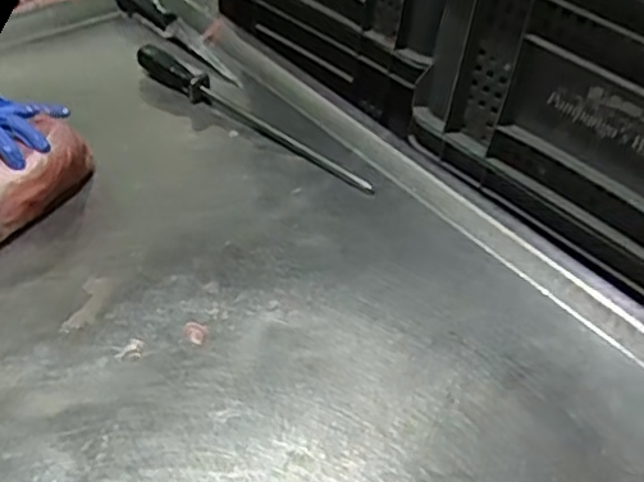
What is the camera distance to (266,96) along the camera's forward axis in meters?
1.018

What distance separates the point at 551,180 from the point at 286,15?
0.552 meters

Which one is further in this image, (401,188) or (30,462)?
(401,188)

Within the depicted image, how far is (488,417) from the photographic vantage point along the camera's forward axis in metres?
0.682

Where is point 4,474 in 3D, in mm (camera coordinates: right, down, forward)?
(-266, 196, 597)

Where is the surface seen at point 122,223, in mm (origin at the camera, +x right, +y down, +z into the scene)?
(-229, -21, 822)

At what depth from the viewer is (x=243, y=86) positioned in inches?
40.34

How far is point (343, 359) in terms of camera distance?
28.12 inches

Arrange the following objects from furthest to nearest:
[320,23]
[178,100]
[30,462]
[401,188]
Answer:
1. [320,23]
2. [178,100]
3. [401,188]
4. [30,462]

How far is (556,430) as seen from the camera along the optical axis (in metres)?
0.681

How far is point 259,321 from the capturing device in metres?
0.737

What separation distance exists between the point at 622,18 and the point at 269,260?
42.9cm

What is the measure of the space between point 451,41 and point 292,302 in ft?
1.104

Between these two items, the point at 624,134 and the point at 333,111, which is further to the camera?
the point at 333,111

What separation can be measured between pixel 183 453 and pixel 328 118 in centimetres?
51.3

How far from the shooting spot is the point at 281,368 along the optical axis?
69.9 centimetres

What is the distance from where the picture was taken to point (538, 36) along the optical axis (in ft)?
2.458

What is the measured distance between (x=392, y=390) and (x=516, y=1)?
408 mm

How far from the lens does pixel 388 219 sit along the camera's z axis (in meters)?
0.864

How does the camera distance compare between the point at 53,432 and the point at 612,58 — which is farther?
the point at 612,58

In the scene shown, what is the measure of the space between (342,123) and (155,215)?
283 millimetres

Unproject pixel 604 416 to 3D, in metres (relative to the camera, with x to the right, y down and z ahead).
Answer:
(0.275, 0.170, 0.693)

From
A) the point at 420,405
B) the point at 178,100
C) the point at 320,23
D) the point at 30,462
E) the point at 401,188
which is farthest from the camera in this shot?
the point at 320,23
